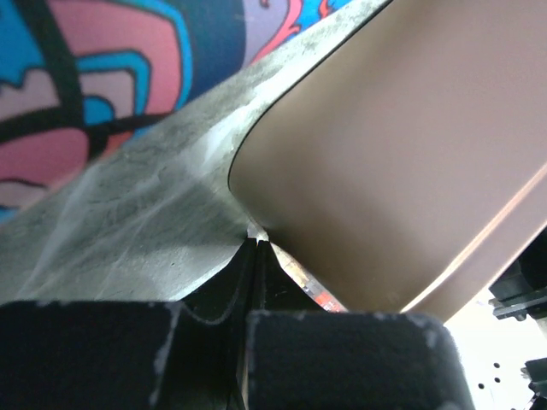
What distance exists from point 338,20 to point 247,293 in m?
0.069

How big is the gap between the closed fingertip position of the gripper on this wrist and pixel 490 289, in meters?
0.139

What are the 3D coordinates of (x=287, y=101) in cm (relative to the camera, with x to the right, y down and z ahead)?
(0.4, -2.5, 8.0)

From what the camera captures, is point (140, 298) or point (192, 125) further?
point (140, 298)

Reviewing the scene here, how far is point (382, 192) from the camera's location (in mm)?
75

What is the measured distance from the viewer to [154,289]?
10.9 cm

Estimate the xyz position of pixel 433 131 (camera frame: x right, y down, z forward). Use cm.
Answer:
(3.7, -1.7, 7.6)

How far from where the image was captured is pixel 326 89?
3.11 inches

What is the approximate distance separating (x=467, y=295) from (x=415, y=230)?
2.3 centimetres

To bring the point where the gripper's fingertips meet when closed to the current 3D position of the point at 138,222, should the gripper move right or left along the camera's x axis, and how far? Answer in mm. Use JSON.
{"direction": "left", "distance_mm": 24}

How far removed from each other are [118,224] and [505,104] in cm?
8.9

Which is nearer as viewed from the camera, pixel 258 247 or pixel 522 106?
pixel 522 106

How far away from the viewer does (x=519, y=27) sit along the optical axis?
77 mm

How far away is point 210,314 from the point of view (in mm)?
69

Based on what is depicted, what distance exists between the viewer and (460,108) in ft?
0.250

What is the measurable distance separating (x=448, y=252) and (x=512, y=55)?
4.8 centimetres

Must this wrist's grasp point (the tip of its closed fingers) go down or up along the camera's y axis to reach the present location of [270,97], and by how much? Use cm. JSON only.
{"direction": "up", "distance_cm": 4.3}

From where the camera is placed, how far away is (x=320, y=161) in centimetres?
7.7

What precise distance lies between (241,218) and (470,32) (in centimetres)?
8.6

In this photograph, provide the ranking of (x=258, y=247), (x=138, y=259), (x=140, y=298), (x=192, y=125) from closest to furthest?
(x=192, y=125) < (x=138, y=259) < (x=140, y=298) < (x=258, y=247)

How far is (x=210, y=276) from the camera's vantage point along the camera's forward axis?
0.147m

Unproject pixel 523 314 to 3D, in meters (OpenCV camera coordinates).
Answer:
(0.142, 0.061, 0.187)

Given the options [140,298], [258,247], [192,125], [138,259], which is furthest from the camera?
[258,247]

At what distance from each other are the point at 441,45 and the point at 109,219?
0.272 feet

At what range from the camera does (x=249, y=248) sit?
0.413 ft

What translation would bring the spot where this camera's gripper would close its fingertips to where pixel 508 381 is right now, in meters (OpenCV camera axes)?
(0.314, 0.209, 0.281)

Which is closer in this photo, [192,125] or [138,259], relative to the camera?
[192,125]
